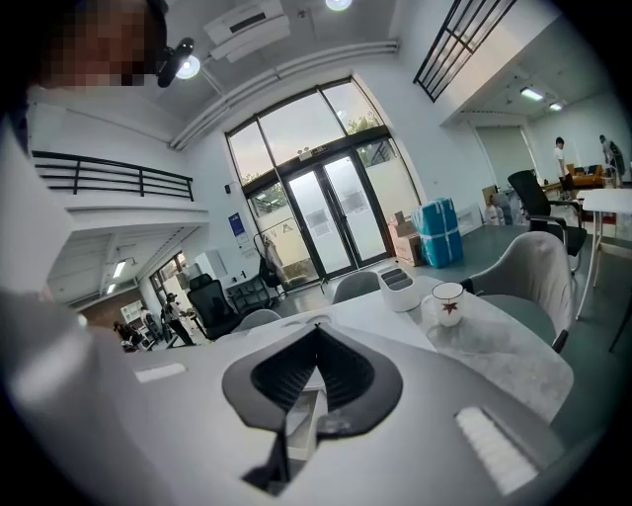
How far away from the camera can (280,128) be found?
2.727 m

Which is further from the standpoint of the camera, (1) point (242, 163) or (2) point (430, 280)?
(1) point (242, 163)

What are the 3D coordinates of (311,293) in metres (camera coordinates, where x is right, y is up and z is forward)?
(-0.153, -0.835, 2.846)

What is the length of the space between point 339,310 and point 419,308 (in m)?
0.295

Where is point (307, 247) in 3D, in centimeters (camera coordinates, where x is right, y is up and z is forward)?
(-24.2, 5.6, 304.6)

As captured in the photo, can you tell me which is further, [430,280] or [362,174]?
[362,174]

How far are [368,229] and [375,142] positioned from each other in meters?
1.831

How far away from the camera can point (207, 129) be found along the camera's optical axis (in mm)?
2558

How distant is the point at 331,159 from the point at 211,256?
3.269m

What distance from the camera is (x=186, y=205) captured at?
2352mm

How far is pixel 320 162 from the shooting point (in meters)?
2.730

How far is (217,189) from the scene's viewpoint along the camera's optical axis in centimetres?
281.4

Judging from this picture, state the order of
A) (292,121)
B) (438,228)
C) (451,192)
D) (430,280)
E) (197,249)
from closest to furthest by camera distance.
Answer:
(430,280), (438,228), (451,192), (292,121), (197,249)

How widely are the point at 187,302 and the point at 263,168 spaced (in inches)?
180.03

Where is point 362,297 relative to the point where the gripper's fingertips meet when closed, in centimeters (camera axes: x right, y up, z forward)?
(18.7, -14.5, 48.4)

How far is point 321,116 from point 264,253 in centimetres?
322.8

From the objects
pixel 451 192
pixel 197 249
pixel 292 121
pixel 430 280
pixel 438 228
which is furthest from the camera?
pixel 197 249

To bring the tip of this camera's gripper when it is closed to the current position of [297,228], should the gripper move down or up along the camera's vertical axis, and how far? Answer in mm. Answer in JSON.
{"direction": "up", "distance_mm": 493}

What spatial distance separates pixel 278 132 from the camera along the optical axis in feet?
9.009

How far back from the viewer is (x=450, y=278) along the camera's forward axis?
141.5 centimetres

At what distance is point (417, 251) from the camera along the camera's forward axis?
204.4cm

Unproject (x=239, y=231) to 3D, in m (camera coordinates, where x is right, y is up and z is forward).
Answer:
(-1.684, 0.391, 2.915)

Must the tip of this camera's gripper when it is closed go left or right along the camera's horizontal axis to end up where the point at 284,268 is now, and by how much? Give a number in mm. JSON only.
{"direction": "left", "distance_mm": 744}

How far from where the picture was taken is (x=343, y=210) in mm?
2886

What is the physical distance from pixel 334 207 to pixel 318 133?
1.630 metres

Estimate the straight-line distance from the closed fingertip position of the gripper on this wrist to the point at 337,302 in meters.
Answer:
0.735

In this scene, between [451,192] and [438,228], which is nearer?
[438,228]
